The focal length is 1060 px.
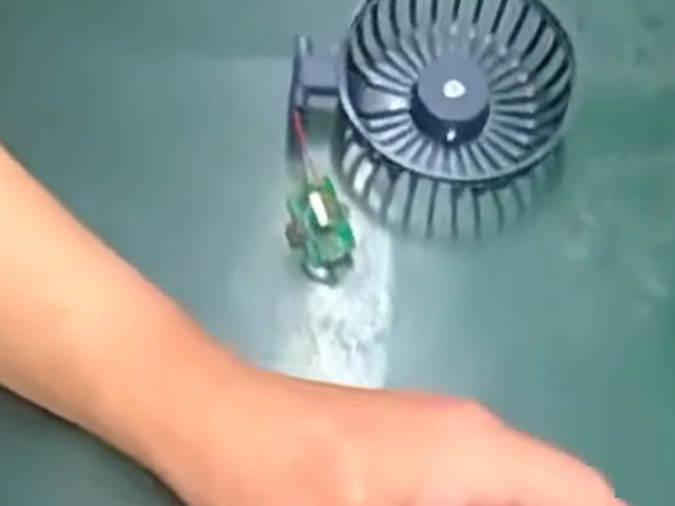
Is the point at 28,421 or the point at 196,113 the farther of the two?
the point at 196,113

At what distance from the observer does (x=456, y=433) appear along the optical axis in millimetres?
295

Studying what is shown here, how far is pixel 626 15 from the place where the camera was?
42.6 cm

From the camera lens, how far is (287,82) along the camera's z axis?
413 millimetres

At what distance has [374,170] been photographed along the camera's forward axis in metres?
0.404

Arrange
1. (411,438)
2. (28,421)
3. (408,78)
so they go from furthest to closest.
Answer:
(408,78), (28,421), (411,438)

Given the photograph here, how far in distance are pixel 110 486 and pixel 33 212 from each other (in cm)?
10.2

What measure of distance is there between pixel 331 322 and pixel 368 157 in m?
0.065

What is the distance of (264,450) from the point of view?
0.290 m

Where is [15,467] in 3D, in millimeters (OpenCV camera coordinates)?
(-111, 74, 368)

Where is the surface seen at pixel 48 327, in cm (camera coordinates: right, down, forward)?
(-8.6, 2.2, 31.5)

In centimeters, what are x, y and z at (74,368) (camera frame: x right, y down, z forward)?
(-7.8, 3.4, 31.4)

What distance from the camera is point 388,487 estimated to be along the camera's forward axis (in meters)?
0.287

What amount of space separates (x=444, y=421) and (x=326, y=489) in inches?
1.52

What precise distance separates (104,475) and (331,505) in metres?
0.120

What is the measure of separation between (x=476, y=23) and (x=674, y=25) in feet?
0.265

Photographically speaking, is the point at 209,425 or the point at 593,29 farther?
the point at 593,29

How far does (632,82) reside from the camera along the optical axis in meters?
0.423

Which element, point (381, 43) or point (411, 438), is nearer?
point (411, 438)

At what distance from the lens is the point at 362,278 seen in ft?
1.291

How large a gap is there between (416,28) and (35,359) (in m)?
0.200

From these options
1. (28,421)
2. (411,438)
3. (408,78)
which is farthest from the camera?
(408,78)

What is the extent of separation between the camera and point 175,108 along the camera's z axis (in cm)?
41.8
